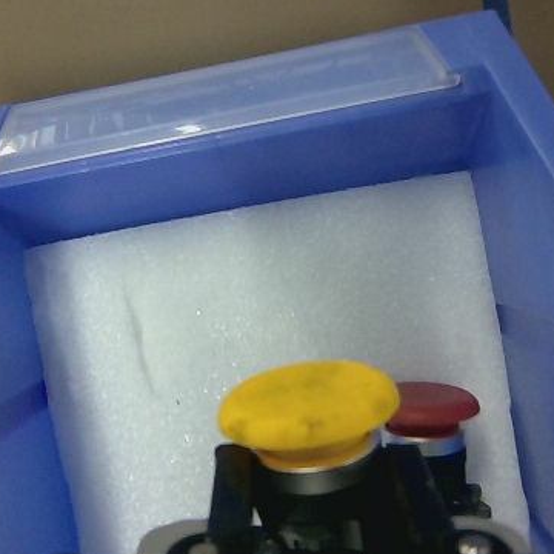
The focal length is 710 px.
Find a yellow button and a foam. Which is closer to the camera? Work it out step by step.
Yellow button: pixel (313, 413), depth ≈ 14.9 cm
Foam: pixel (156, 316), depth ≈ 27.5 cm
Compare the depths: 14.9 < 27.5
Answer: yellow button
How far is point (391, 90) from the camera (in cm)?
23.2
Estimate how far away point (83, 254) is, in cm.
27.7
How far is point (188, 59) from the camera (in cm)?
30.3
